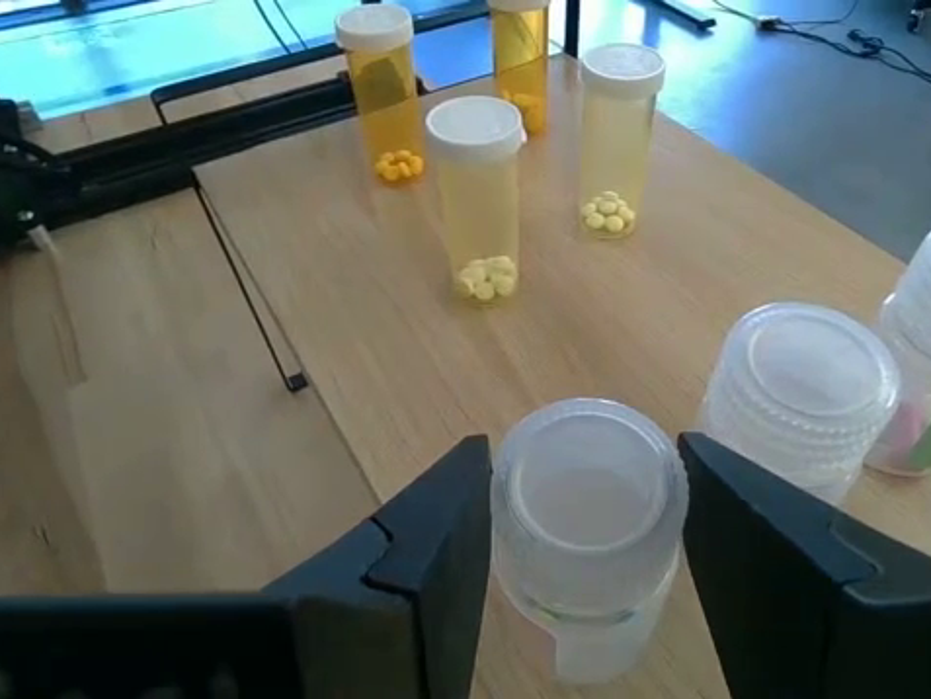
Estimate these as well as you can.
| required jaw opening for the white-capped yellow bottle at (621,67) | 2.2 centimetres |
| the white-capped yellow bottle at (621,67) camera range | 19.2 centimetres |
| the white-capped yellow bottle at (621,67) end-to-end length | 6.5 centimetres |
